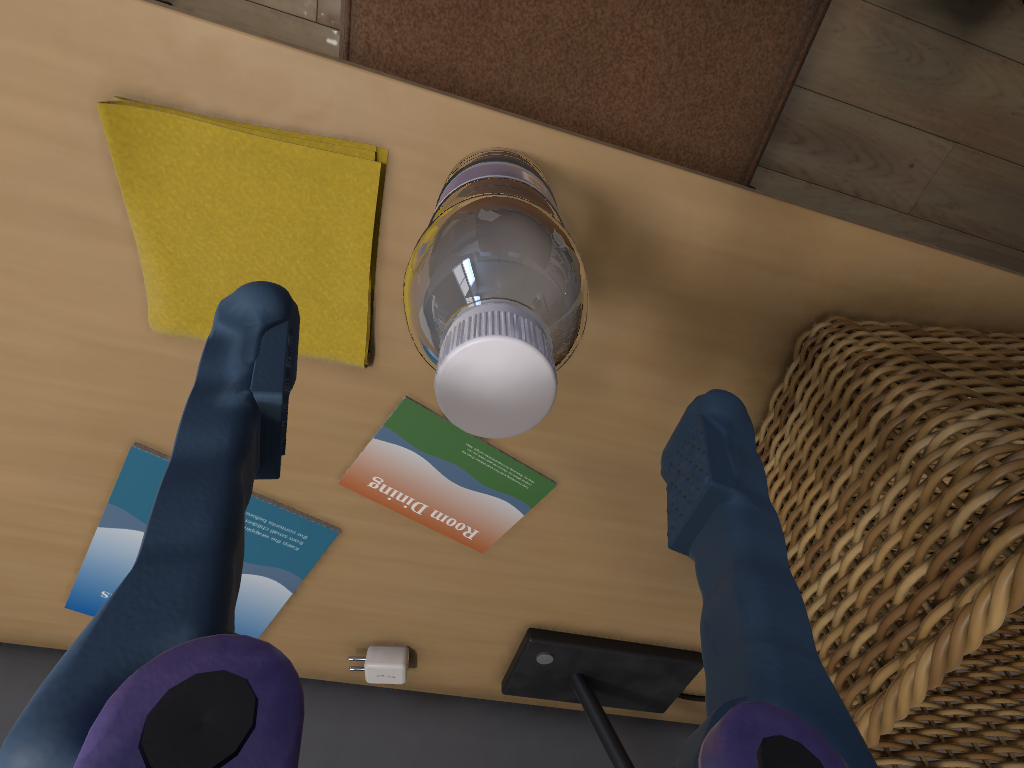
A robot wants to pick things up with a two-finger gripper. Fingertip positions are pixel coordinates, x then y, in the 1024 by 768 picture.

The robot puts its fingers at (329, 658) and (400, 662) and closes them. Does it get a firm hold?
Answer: No

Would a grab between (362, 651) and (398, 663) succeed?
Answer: No

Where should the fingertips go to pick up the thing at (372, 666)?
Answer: [[345, 647], [413, 666]]

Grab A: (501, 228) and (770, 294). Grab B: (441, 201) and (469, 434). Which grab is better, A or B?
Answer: B

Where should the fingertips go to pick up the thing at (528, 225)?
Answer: [[405, 331], [586, 330]]

